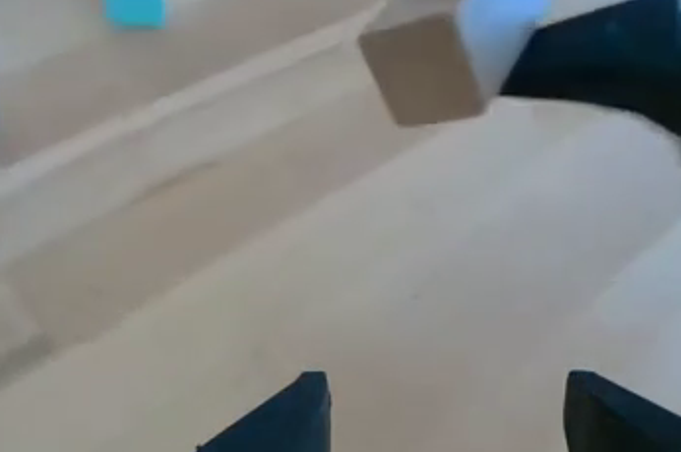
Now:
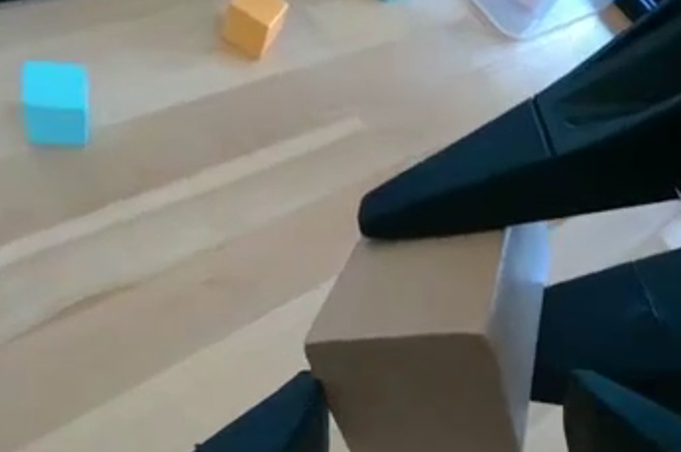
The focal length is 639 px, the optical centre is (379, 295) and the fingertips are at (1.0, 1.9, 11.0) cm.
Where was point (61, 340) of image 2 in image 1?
[166, 209]
